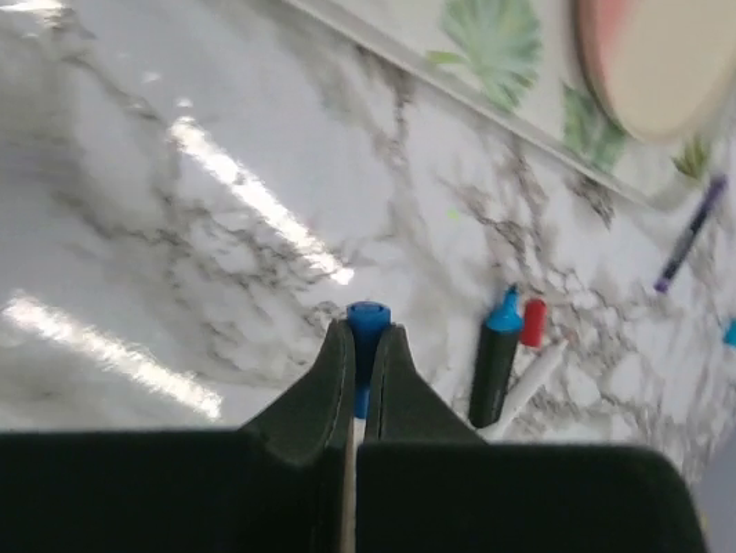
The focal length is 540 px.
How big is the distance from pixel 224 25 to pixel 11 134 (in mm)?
76

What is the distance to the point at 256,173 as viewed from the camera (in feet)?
0.70

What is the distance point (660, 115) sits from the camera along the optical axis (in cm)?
33.6

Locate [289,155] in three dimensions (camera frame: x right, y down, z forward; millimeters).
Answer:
(-32, -49, 220)

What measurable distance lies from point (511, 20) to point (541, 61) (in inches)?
1.26

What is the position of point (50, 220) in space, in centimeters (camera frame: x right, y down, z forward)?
(-10.4, -1.8, 18.1)

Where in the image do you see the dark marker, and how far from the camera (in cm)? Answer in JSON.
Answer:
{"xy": [493, 376], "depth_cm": 33.0}

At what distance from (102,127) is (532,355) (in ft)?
0.97

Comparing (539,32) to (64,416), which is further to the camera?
(539,32)

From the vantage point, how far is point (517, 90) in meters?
0.27

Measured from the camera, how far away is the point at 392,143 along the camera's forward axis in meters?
0.25

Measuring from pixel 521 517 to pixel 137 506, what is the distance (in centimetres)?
2.3

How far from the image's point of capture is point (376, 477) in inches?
1.31

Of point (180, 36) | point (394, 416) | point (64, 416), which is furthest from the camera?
point (64, 416)

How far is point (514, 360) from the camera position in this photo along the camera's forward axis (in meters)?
0.34

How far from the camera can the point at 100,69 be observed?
0.17m

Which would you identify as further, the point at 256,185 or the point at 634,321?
the point at 634,321

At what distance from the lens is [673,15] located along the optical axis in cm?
31.0
